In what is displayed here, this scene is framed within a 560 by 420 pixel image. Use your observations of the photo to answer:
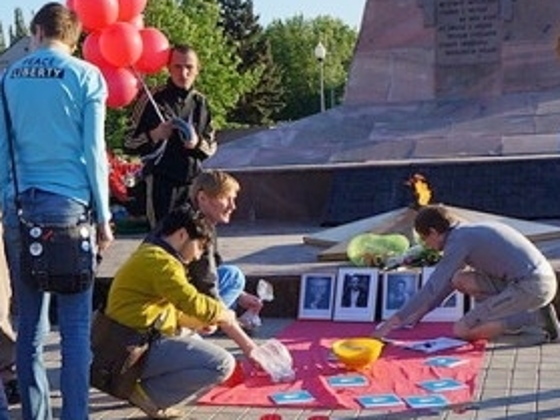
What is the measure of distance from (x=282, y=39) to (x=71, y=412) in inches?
2704

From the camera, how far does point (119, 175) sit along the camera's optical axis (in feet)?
33.6

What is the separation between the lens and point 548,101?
11.9 meters

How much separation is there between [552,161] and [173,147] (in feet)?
15.1

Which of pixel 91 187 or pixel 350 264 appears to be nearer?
pixel 91 187

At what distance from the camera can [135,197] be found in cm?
810

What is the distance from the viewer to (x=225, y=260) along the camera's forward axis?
735cm

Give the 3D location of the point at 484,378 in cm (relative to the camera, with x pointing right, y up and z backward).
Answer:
(104, -86, -479)

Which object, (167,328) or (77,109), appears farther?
(167,328)

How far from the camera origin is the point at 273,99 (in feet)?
175

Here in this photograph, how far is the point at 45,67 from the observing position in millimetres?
3591

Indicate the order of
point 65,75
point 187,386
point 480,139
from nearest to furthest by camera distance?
point 65,75 < point 187,386 < point 480,139

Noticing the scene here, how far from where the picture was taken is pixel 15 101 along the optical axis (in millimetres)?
3609

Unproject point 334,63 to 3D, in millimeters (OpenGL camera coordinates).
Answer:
(4142, 11273, -72410)

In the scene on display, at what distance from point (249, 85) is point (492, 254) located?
39.6 meters

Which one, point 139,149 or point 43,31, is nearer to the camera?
point 43,31

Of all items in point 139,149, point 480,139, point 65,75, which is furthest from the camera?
point 480,139

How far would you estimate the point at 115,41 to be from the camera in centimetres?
770

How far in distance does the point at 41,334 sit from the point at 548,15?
1004cm

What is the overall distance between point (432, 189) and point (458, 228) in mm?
3808

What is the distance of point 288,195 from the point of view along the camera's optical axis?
10.0m

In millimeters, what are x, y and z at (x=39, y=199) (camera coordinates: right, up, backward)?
(-940, 39, -3610)

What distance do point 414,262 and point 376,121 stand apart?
6.20 metres
